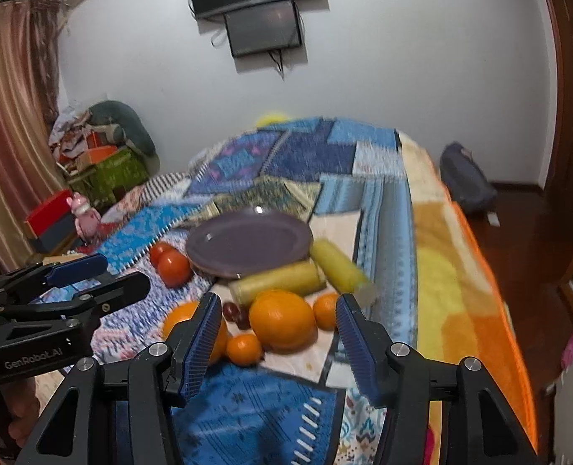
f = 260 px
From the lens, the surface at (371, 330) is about 8.6 centimeters away.
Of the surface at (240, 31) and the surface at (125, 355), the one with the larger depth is the surface at (240, 31).
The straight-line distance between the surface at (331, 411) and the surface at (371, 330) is 12.6 centimeters.
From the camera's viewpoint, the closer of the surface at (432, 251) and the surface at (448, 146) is the surface at (432, 251).
